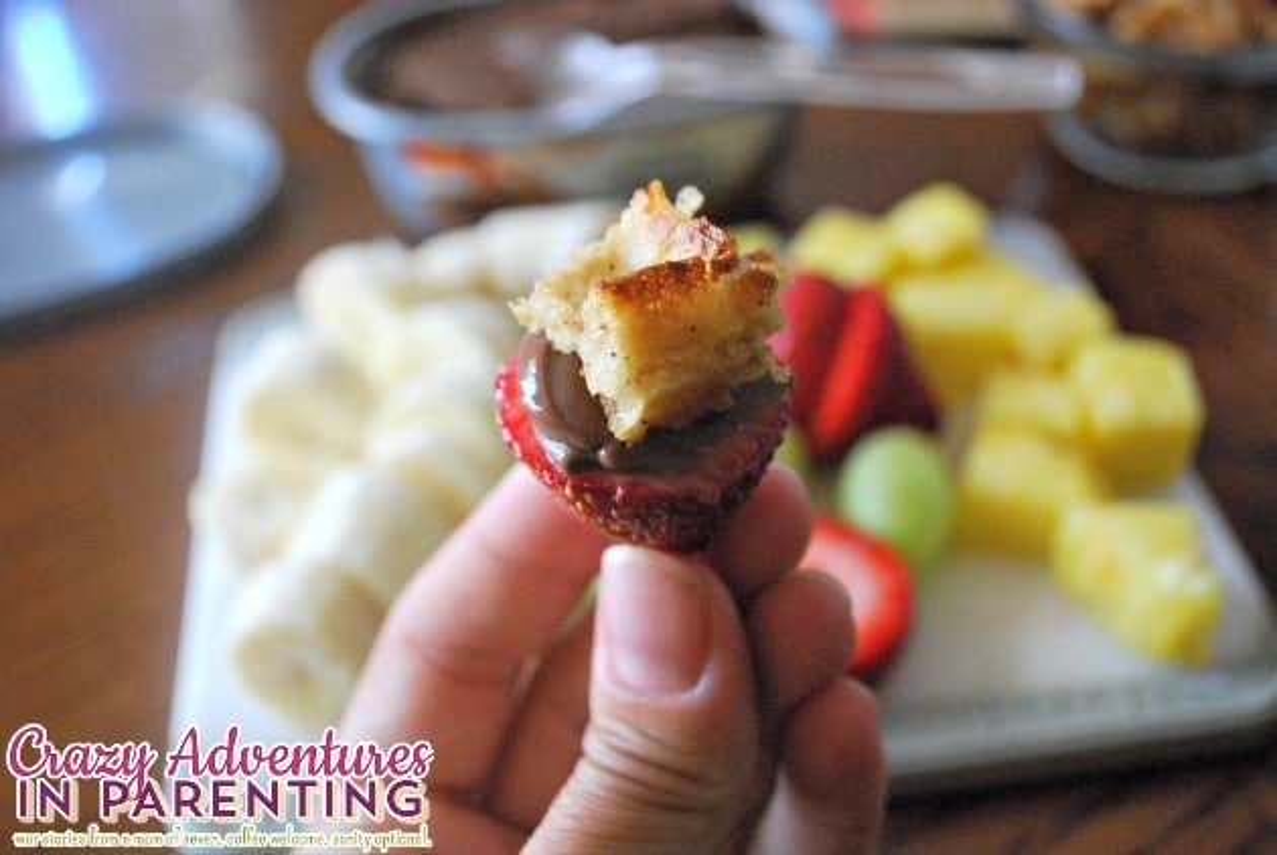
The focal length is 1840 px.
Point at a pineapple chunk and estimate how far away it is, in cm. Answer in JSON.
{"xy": [1142, 576], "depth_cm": 30.5}
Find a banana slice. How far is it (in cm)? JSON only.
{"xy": [371, 527], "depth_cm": 31.1}
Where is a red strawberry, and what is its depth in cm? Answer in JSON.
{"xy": [647, 491], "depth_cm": 21.4}
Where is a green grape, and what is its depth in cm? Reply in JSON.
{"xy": [898, 493], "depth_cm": 31.8}
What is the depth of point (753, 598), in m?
0.253
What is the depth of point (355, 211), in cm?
44.6
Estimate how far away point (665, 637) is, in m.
0.228
